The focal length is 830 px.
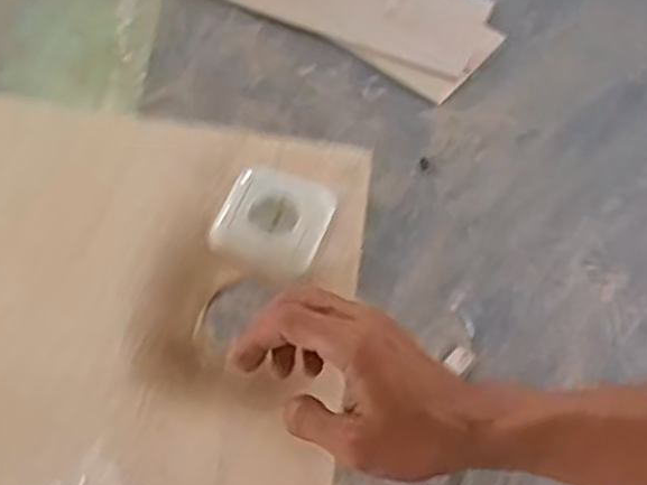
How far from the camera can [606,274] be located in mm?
1573

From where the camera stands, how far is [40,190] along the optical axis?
2.293 feet

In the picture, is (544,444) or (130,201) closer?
(544,444)

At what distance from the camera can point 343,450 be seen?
1.441 ft

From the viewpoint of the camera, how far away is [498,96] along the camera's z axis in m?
1.77

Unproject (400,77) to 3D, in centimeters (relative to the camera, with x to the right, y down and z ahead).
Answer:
(16.5, -35.4, 179.5)

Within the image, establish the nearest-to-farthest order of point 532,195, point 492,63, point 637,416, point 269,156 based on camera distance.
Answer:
point 637,416 → point 269,156 → point 532,195 → point 492,63

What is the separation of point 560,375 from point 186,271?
3.261 feet

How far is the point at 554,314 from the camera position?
151.9 centimetres

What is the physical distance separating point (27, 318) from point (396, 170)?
1055mm

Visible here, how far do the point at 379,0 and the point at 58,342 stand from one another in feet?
4.57

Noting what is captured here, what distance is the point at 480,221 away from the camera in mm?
1608

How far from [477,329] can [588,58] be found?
70.2 cm

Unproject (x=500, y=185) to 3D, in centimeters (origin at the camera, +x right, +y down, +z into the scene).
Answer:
(34.2, -11.2, 163.9)

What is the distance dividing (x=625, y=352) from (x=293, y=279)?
101.7 cm

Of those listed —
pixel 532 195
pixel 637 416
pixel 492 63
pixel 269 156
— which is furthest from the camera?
pixel 492 63

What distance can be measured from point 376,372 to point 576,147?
1.36 m

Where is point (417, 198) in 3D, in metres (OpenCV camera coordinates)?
(0.180, -0.085, 1.618)

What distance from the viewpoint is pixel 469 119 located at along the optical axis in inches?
68.48

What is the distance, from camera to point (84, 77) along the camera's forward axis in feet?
5.51

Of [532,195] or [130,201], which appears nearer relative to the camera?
[130,201]

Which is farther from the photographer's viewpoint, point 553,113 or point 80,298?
point 553,113

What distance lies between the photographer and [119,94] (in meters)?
1.71
